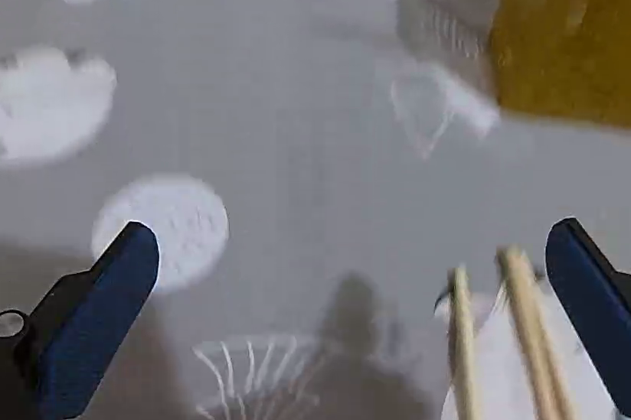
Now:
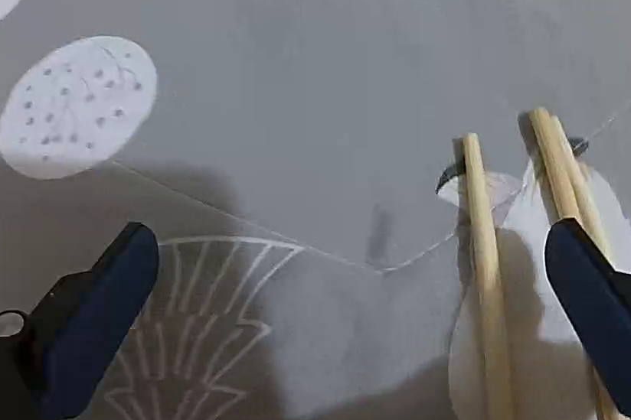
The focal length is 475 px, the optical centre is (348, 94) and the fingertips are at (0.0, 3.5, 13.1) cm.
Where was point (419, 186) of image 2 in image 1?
[421, 305]
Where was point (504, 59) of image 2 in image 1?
[487, 207]
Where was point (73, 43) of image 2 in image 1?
[152, 181]
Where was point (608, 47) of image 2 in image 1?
[570, 192]
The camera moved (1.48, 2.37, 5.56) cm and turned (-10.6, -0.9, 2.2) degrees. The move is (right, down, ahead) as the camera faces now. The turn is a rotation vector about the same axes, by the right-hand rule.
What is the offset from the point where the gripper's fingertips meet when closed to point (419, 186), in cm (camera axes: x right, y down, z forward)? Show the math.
Match in image 1: (421, 305)
Lens distortion: too large to triangulate
Depth ≈ 13.1 cm
Right of the camera = (x - centre x) · depth / focal length = (419 - 348) · 13.1 / 475 = 2.0 cm
Down from the camera = (y - centre y) · depth / focal length = (186 - 94) · 13.1 / 475 = 2.5 cm
Offset = (right, down, depth) - fingertips = (2.0, 2.5, 13.1) - (0.0, 3.5, 13.1) = (2.0, -1.0, 0.0) cm
If I closed now, would that point be between the fingertips? yes
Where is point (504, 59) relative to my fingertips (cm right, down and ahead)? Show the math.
Match in image 1: (487, 207)
Lens distortion: too large to triangulate
Depth ≈ 16.0 cm
Right of the camera = (x - centre x) · depth / focal length = (504 - 348) · 16.0 / 475 = 5.3 cm
Down from the camera = (y - centre y) · depth / focal length = (59 - 94) · 16.0 / 475 = -1.2 cm
Offset = (right, down, depth) - fingertips = (5.3, -1.2, 16.0) - (0.0, 3.5, 13.1) = (5.3, -4.7, 2.9) cm
If I closed now, would that point be between the fingertips? no
